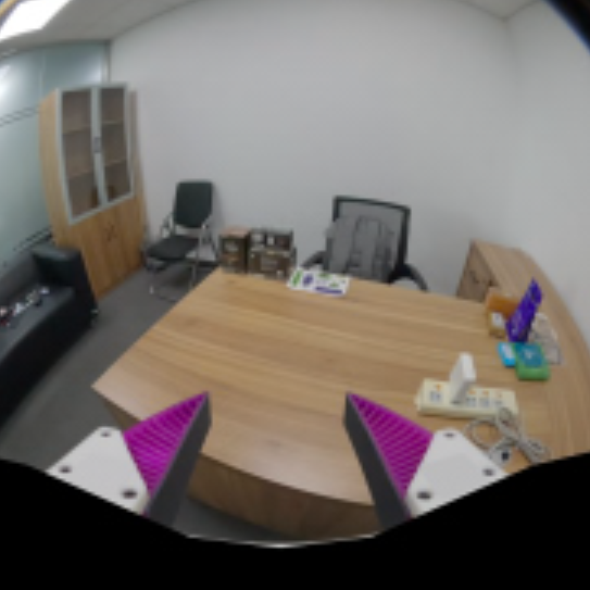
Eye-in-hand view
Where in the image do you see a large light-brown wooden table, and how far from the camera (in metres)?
(x=275, y=366), 0.64m
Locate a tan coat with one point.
I'd need a view that shows the tan coat, and this one doesn't.
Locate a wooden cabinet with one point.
(x=99, y=180)
